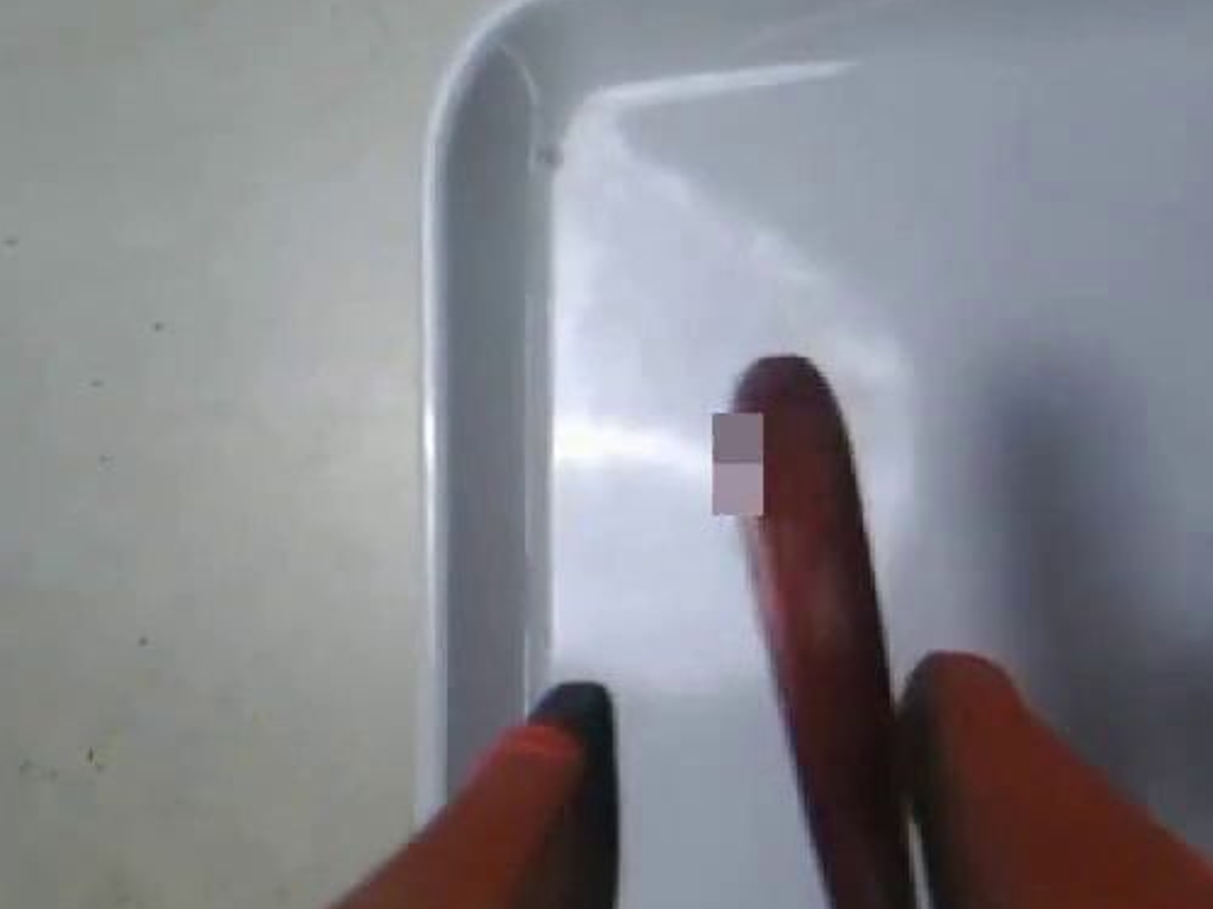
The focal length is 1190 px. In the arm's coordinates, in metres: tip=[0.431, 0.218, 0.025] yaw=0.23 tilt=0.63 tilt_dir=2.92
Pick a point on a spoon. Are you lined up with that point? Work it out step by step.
Spoon: pixel (820, 579)
Spot straight below the gripper: (945, 675)
Offset right in the image ≈ 0.012 m, after correcting for the viewing angle (in raw pixels, the point is left of the landing spot)
Offset up in the image ≈ 0.024 m
Image right, in the arm's axes = (cos(yaw), sin(yaw)) = (cos(0.23), sin(0.23)) = (0.974, 0.228)
Image up, in the arm's axes = (-sin(yaw), cos(yaw)) = (-0.228, 0.974)
Move = offset right · image right + offset up · image up = 0.012 · (0.974, 0.228) + 0.024 · (-0.228, 0.974) = (0.006, 0.026) m
Goal = tip + move = (0.431, 0.218) + (0.006, 0.026) = (0.437, 0.244) m
Distance to move = √(0.006² + 0.026²) = 0.027 m
Lined up (within 0.02 m)? 0.027 ≥ 0.02, so no
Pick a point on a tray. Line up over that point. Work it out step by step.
Tray: pixel (484, 275)
Spot straight below the gripper: (945, 675)
Offset right in the image ≈ -0.079 m
Offset up in the image ≈ 0.052 m
Image right, in the arm's axes = (cos(yaw), sin(yaw)) = (cos(0.23), sin(0.23)) = (0.974, 0.228)
Image up, in the arm's axes = (-sin(yaw), cos(yaw)) = (-0.228, 0.974)
Move = offset right · image right + offset up · image up = -0.079 · (0.974, 0.228) + 0.052 · (-0.228, 0.974) = (-0.089, 0.033) m
Goal = tip + move = (0.431, 0.218) + (-0.089, 0.033) = (0.342, 0.251) m
Distance to move = √((-0.089)² + 0.033²) = 0.095 m
Lined up before moving (within 0.02 m)? 0.095 ≥ 0.02, so no
